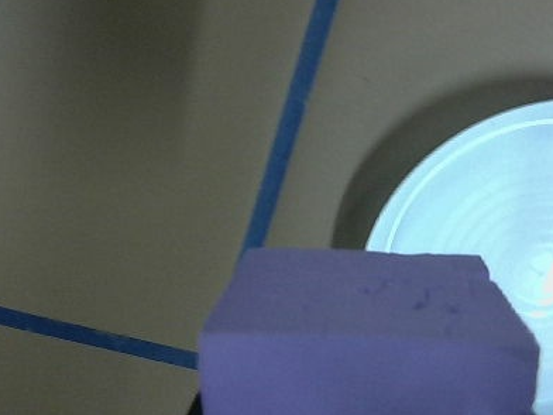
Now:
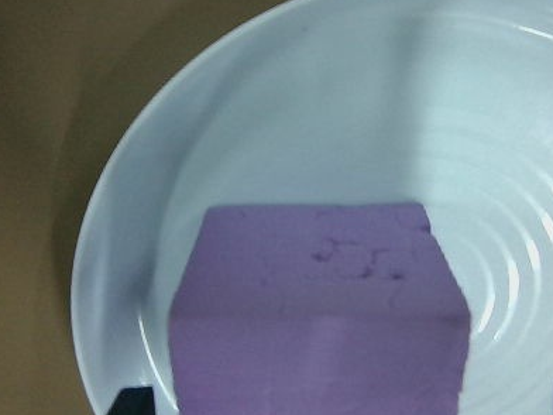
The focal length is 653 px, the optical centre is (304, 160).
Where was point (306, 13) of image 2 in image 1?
[499, 117]
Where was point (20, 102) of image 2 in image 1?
[326, 165]
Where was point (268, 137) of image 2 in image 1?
[468, 183]
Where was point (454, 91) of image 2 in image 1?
out of view
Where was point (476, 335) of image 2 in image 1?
out of view
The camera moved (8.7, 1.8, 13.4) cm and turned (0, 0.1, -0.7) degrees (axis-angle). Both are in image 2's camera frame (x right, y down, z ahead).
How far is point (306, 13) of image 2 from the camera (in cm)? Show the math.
Same point in image 1: (499, 117)
Lens distortion: small
With the camera's turn undone = (499, 117) rotated by (0, -0.1, 0.7) degrees = (498, 119)
Disparity in x = 498 - 306 = 192 px
Pixels from centre = 498 - 304 = 194 px
Depth = (focal length × move right - pixels from centre × move ahead) / disparity = (653 × 8.7 - 194 × 13.4) / 192 = (5681.1 - 2599.6) / 192 = 3081.5 / 192 = 16.0 cm
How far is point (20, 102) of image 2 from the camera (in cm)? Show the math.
Same point in image 1: (326, 165)
Lens distortion: small
With the camera's turn undone = (326, 165) rotated by (0, -0.1, 0.7) degrees = (325, 165)
Disparity in x = 325 - 20 = 305 px
Pixels from centre = 325 - 304 = 21 px
Depth = (focal length × move right - pixels from centre × move ahead) / disparity = (653 × 8.7 - 21 × 13.4) / 305 = (5681.1 - 281.4) / 305 = 5399.7 / 305 = 17.7 cm
